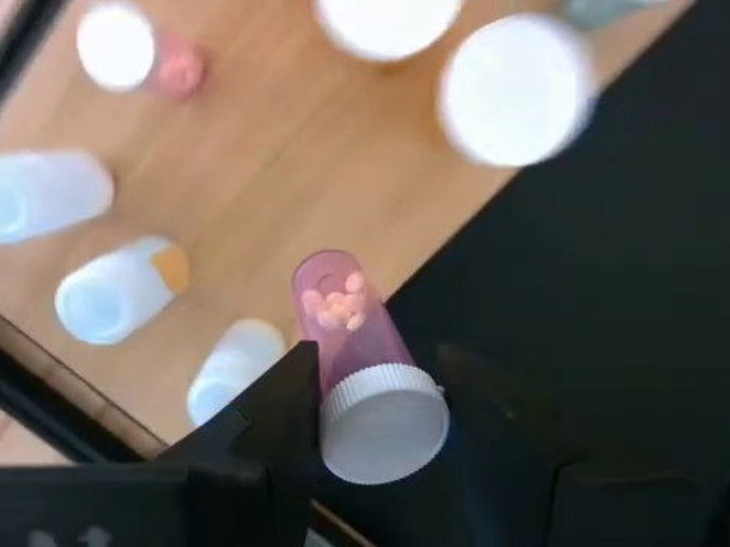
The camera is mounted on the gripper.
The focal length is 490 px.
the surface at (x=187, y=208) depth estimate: 0.238m.
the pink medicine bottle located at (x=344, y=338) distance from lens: 0.115m.
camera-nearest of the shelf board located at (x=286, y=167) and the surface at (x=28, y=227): The surface at (x=28, y=227).
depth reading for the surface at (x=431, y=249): 0.248m.
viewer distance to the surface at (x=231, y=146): 0.230m.
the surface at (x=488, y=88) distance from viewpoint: 0.160m.
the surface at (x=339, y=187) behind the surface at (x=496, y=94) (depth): 0.076m.
